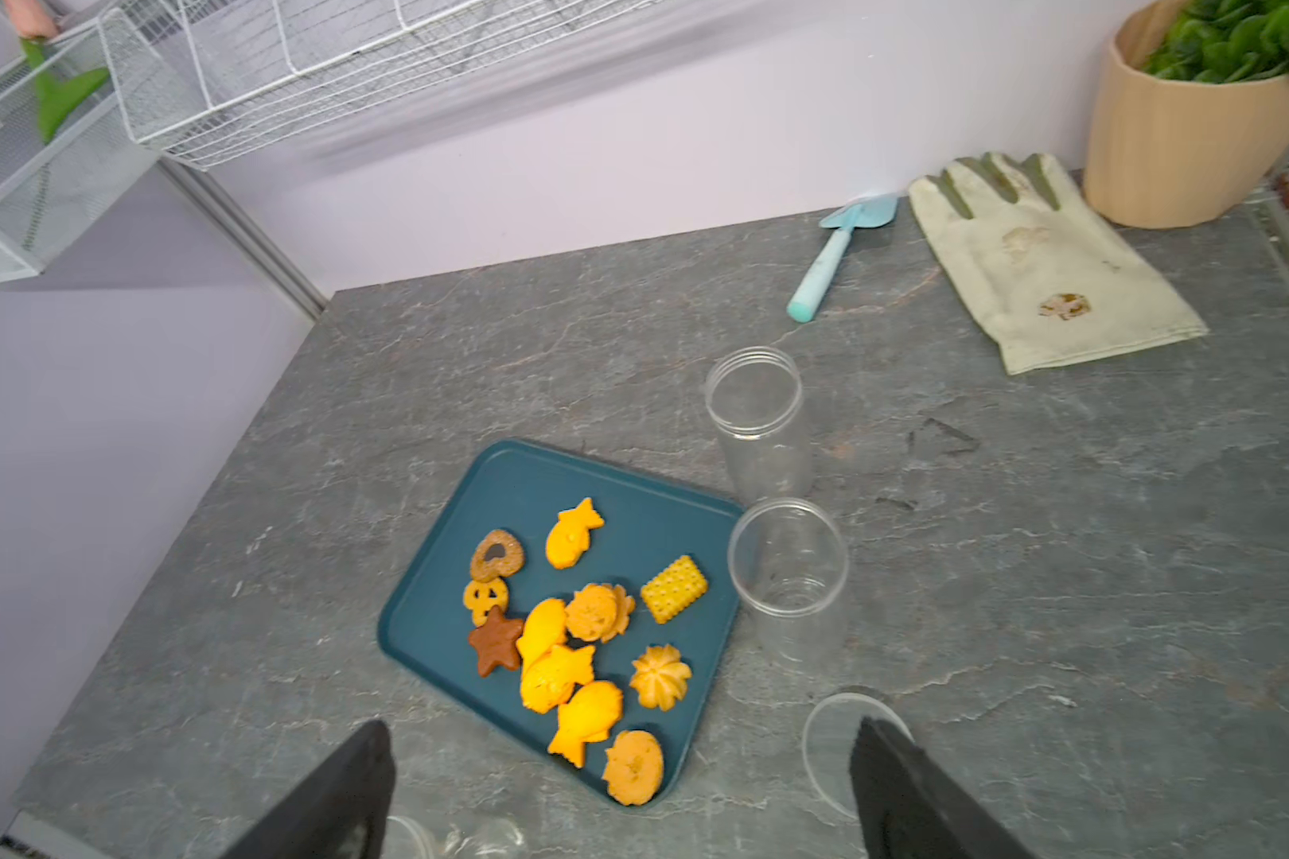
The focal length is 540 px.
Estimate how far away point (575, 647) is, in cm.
43.5
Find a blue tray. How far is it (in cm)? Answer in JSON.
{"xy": [523, 480], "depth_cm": 54.8}
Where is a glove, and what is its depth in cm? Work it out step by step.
Pixel: (1059, 291)
Endpoints: (970, 313), (1108, 226)
Size in pixels = sqrt((1108 - 970)**2 + (313 - 226)**2) = 163 px
Physical size ~ 13.4 cm
Depth = focal length * physical size / size in pixels = 540 * 13.4 / 163 = 44.4 cm
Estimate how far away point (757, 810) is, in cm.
33.9
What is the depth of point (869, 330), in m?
0.507
